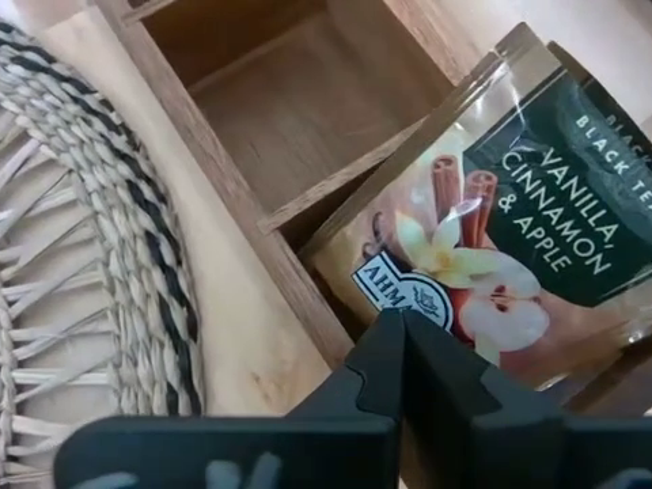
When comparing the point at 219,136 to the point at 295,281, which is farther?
the point at 219,136

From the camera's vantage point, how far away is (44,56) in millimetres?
185

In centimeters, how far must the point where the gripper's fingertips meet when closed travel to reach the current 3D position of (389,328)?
1.7

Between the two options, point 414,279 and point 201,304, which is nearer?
point 414,279

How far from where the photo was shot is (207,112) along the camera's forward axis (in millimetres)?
171

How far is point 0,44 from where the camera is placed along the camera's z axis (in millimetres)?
188

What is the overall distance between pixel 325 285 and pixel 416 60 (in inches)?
2.97

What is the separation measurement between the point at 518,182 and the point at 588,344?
0.126 feet

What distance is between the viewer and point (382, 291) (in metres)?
0.110

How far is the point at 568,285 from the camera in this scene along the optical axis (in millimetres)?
92

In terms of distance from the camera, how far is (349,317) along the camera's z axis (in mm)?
116

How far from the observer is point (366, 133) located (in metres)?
0.164

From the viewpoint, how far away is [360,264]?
0.112 metres

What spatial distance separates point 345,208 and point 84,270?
10.3 centimetres

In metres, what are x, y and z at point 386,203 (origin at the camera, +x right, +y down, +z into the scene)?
(0.015, -0.010, 0.108)

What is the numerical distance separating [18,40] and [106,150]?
0.214 feet

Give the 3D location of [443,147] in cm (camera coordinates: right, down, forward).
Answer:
(2.7, -2.2, 10.0)

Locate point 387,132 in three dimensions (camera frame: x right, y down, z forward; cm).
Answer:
(2.3, -4.1, 16.2)

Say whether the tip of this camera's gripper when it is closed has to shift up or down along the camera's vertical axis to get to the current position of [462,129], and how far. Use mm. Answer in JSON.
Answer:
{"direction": "up", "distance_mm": 45}

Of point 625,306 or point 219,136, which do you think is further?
point 219,136

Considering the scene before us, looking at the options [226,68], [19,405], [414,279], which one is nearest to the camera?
[414,279]

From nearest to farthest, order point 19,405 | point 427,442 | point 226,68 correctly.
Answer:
point 427,442
point 19,405
point 226,68

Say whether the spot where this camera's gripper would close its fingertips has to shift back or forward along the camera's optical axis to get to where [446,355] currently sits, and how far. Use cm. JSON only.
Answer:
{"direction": "back", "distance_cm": 3.0}

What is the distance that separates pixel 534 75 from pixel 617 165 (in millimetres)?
25

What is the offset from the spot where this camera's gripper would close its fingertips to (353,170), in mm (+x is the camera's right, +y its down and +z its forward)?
(-11, -39, 12)

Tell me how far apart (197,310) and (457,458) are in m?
0.114

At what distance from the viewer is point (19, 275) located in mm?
163
